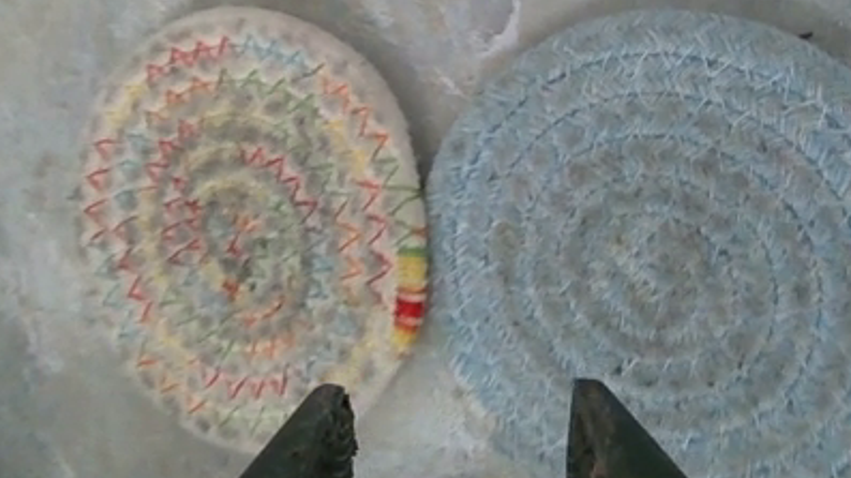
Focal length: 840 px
Q1. Would swinging the camera left bring the round woven wicker coaster near x=254, y=236 closer to the middle of the image?
A1. yes

Q2. Does the round woven wicker coaster near x=254, y=236 fall inside the right half of the frame?
A2. no

